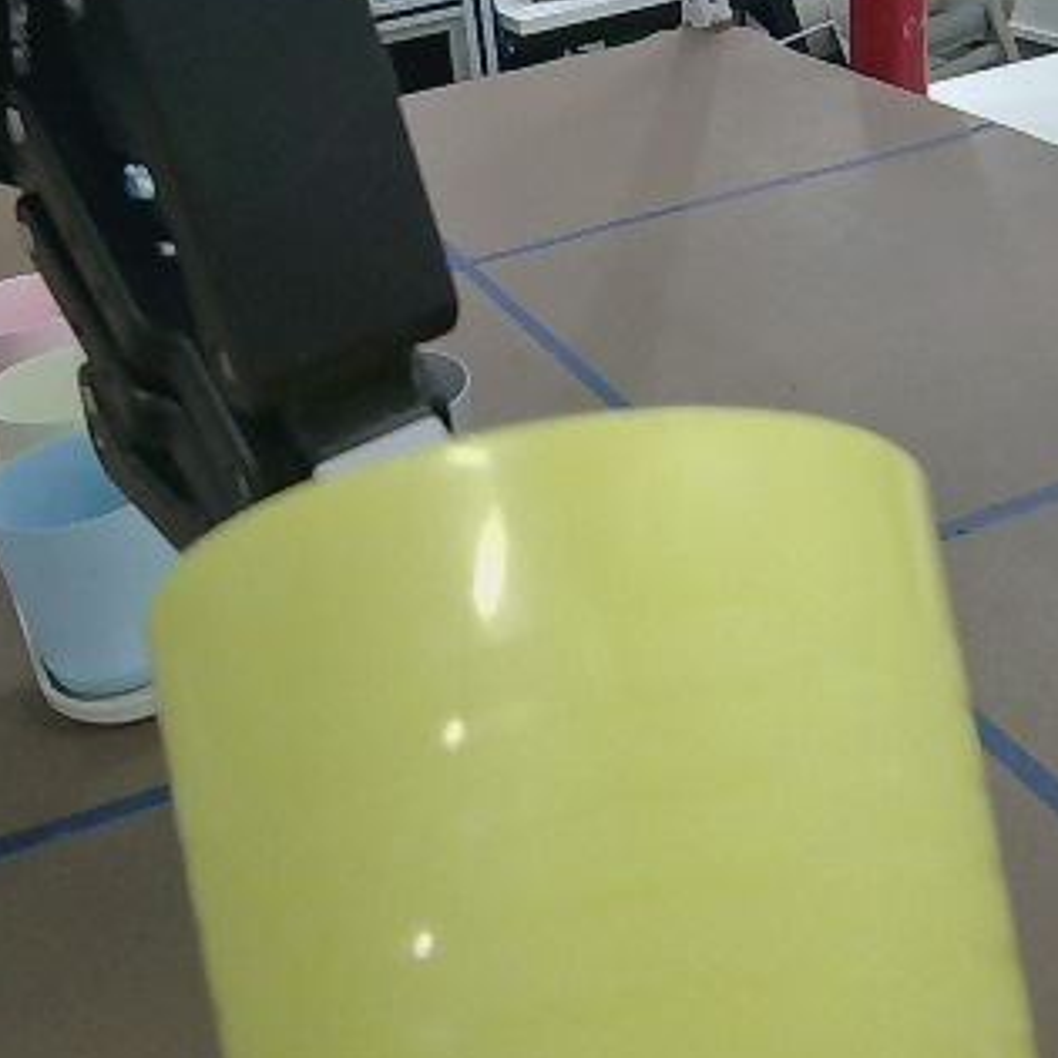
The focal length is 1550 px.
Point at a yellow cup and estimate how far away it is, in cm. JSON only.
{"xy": [576, 770], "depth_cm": 13.2}
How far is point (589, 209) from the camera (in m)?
1.03
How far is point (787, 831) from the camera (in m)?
0.13
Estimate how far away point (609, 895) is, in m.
0.13
